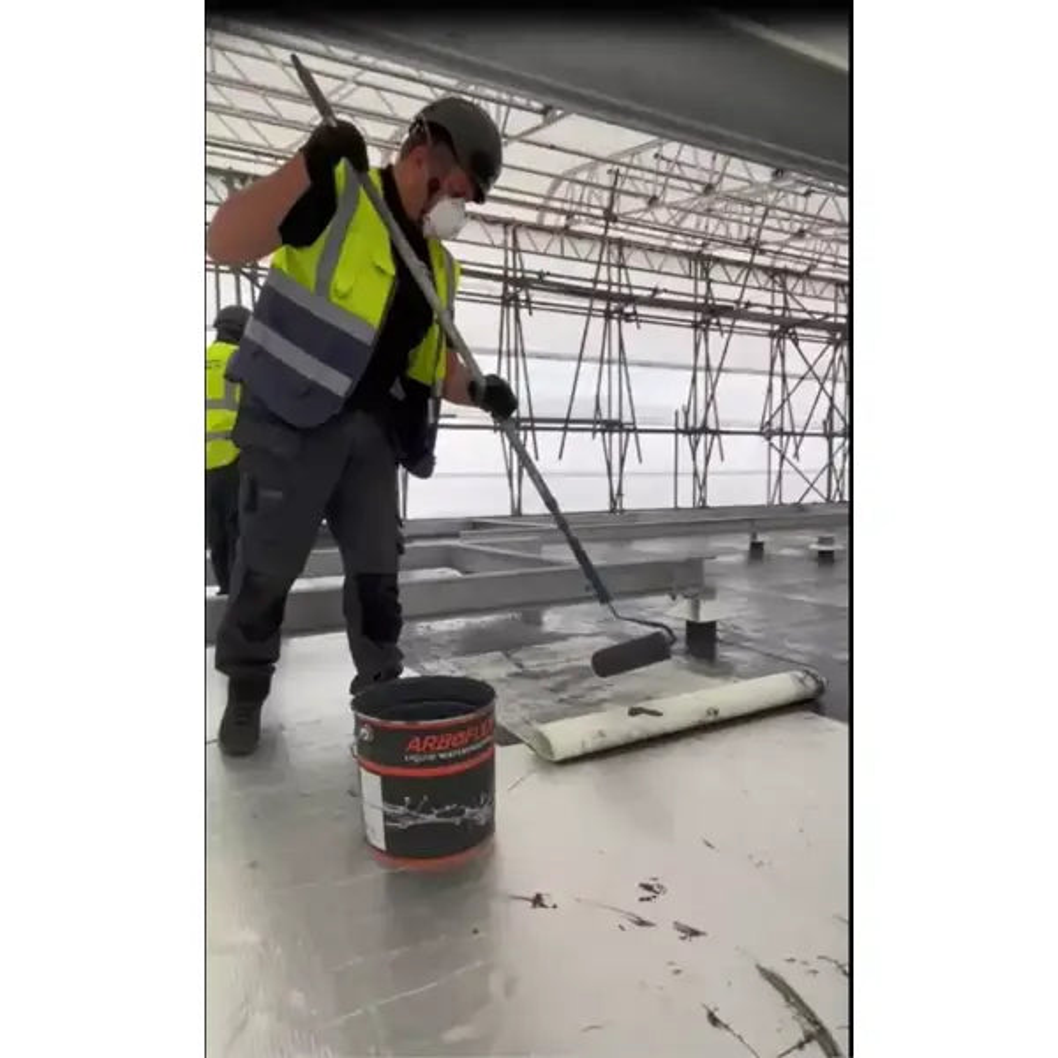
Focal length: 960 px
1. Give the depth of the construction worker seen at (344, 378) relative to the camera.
2.333 m
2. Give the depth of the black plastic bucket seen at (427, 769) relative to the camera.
1.994 m
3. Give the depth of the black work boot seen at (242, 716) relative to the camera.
2.511 m
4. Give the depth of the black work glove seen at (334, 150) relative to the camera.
2.179 m
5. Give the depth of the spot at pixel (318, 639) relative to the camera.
3.370 m
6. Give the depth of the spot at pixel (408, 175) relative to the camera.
2.400 m
